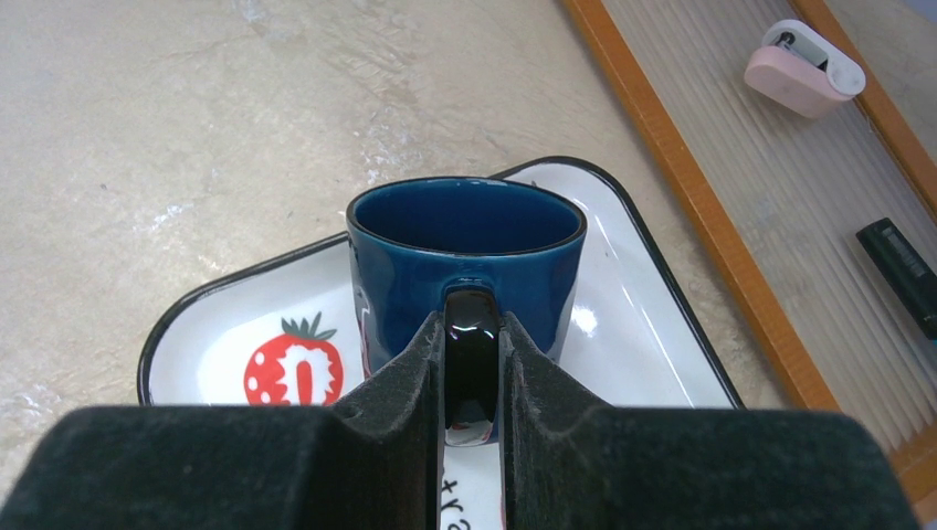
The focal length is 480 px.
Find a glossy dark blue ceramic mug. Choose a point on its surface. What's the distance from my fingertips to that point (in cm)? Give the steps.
Where the fingertips would meet: at (472, 322), depth: about 15.0 cm
Glossy dark blue ceramic mug: at (460, 260), depth: about 14.9 cm
Forward = object depth - fingertip depth = 14.9 - 15.0 = -0.1 cm
Right of the fingertips: about -0.4 cm
Down from the fingertips: about -1.9 cm
Total distance = sqrt(forward^2 + right^2 + down^2) = sqrt((-0.1)^2 + (-0.4)^2 + (-1.9)^2) = 1.9 cm
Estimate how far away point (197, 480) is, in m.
0.032
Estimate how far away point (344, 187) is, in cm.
26.5
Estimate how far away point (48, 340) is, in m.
0.221
